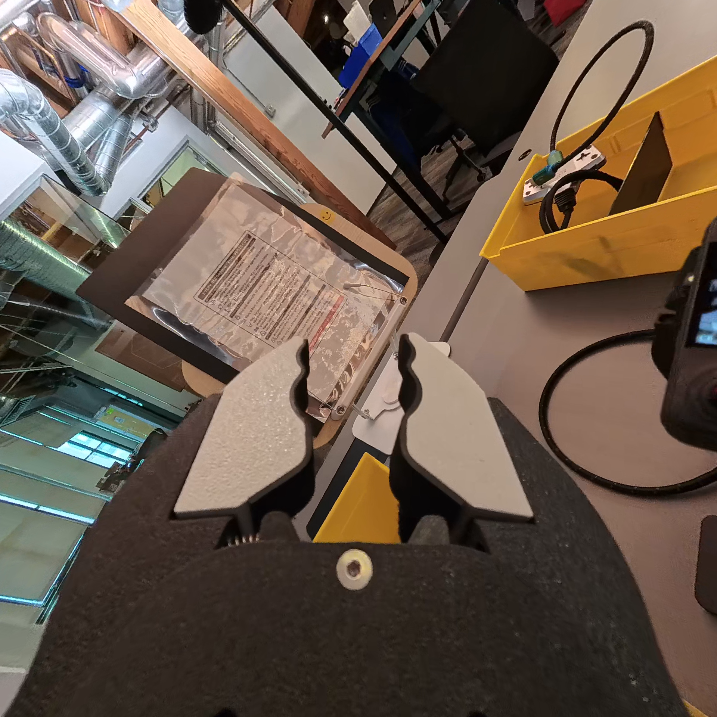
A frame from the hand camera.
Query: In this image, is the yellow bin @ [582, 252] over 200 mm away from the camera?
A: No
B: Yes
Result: B
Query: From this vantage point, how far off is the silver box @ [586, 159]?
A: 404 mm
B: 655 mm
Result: A
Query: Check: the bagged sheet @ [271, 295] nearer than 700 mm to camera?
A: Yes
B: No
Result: A
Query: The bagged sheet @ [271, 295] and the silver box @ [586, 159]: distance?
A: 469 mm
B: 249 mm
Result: A
